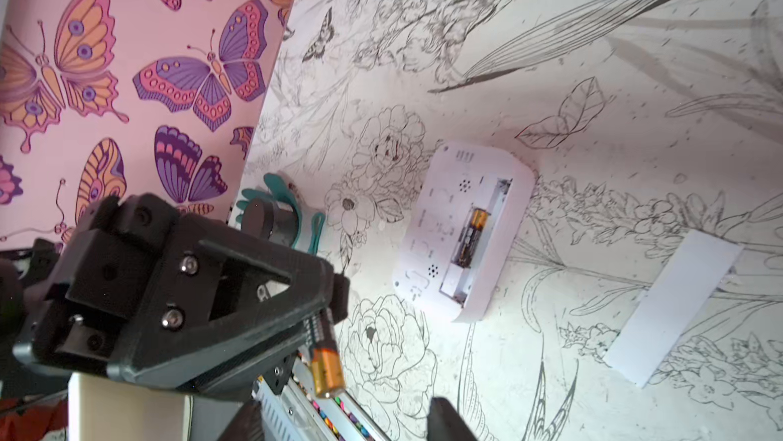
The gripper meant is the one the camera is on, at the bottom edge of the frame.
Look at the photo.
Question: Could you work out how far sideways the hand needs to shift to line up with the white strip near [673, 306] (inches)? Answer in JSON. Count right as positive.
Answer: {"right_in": 8}

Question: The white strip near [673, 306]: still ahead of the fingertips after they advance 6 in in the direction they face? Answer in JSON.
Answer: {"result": false}

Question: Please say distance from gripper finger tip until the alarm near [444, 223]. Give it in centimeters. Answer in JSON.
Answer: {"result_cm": 22}

